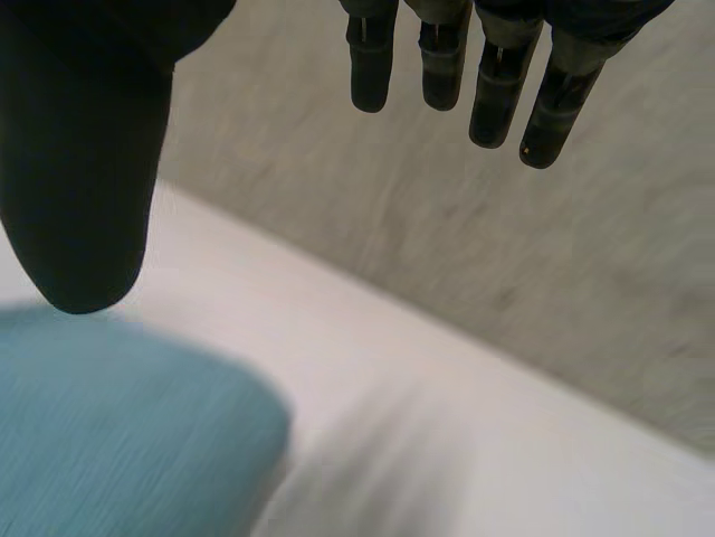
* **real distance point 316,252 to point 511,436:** 39.3 centimetres
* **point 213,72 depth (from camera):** 73.8 centimetres
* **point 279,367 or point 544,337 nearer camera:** point 279,367
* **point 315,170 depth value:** 68.2 centimetres
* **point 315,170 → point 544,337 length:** 40.5 centimetres
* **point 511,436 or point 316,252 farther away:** point 316,252
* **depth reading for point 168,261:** 56.9 centimetres
